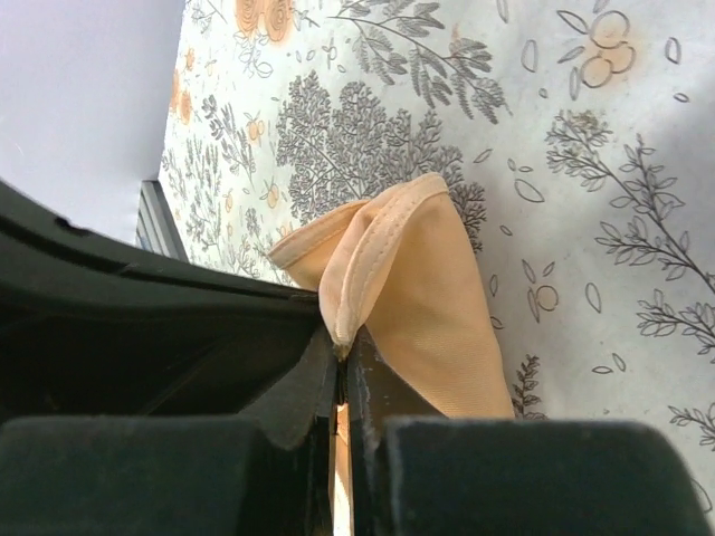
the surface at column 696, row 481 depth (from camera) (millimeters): 115
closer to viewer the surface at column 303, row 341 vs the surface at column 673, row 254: surface at column 673, row 254
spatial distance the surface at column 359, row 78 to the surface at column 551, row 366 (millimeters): 139
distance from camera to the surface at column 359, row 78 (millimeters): 207
